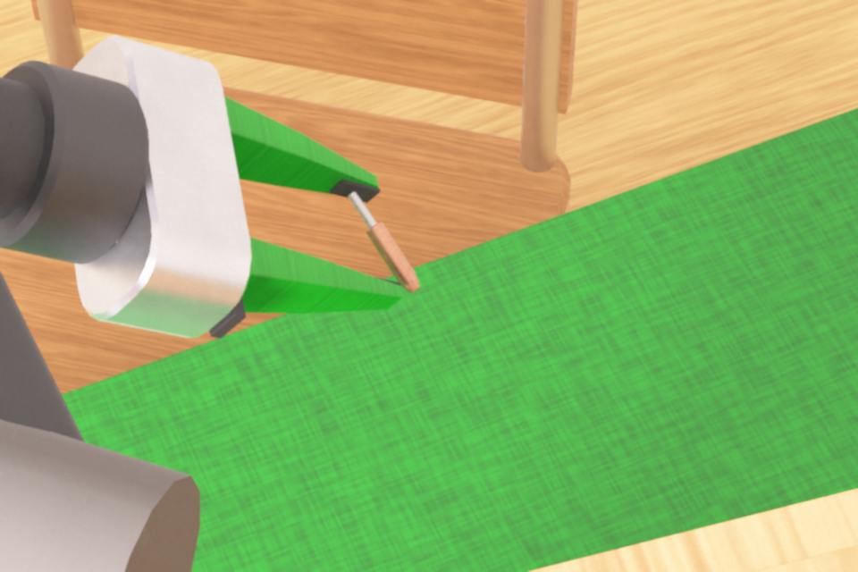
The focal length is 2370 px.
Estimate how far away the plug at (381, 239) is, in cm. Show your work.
True size ≈ 5.0 cm
Endpoints: (351, 193), (415, 290)
Size in pixels = sqrt((415 - 351)^2 + (290 - 193)^2) = 116 px
Distance = focal length * true size / size in pixels = 2370 * 5.0 / 116 = 102.2 cm
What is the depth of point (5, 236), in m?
0.890
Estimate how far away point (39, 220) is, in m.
0.880
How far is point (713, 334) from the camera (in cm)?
124.3
